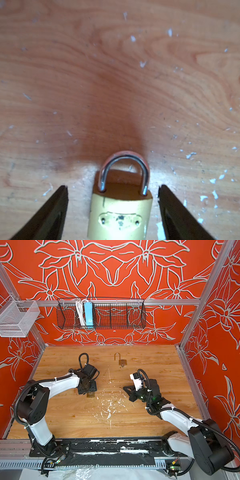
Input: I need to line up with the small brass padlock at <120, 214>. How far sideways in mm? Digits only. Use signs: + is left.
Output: -7
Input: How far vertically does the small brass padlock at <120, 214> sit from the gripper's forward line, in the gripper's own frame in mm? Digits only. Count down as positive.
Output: 18
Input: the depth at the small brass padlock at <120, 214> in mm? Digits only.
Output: 99
